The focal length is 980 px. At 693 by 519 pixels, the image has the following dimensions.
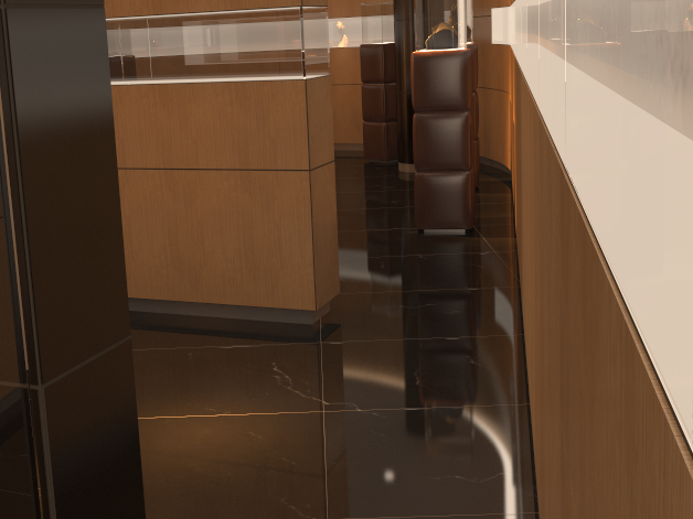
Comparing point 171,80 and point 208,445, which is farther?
point 171,80

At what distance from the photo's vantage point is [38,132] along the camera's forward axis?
2.20 m

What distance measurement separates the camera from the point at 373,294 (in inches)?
253

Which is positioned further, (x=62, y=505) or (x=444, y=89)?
(x=444, y=89)

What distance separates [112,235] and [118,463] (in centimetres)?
61

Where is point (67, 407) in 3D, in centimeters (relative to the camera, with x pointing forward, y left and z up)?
(237, 68, -36)

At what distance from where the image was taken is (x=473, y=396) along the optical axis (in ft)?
15.3

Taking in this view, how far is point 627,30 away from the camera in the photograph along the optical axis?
92cm

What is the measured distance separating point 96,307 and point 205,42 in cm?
341

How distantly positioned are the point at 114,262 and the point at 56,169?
1.14 ft

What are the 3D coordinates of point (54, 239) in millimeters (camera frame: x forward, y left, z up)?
(2280, 692, 46)

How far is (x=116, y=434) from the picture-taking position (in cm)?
258

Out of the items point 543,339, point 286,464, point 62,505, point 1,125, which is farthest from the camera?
point 286,464

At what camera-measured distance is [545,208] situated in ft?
8.38

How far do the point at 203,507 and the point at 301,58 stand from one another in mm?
2705

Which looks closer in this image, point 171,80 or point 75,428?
point 75,428

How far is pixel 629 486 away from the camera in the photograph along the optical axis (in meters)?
0.93

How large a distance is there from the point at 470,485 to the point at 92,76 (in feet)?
7.24

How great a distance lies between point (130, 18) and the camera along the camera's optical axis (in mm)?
5702

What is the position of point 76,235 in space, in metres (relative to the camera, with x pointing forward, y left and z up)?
(2.37, 0.66, 0.06)

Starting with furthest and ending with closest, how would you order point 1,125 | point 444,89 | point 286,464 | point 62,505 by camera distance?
point 444,89 > point 286,464 > point 62,505 > point 1,125

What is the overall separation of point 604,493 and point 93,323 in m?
1.60

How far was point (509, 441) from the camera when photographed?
13.7ft
